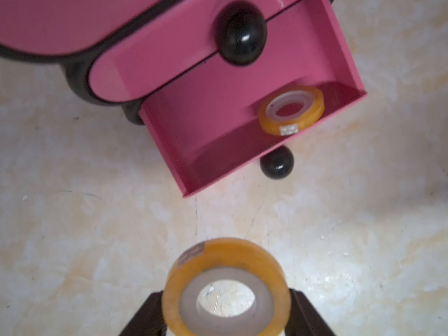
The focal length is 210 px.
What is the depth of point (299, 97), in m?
0.176
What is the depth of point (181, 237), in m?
0.218
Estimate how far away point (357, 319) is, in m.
0.212
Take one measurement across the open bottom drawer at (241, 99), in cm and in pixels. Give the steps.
True size: about 16.3 cm
Edges: (158, 147), (345, 41)
Apparent size = sqrt((345 - 158)^2 + (147 - 41)^2) = 215 px
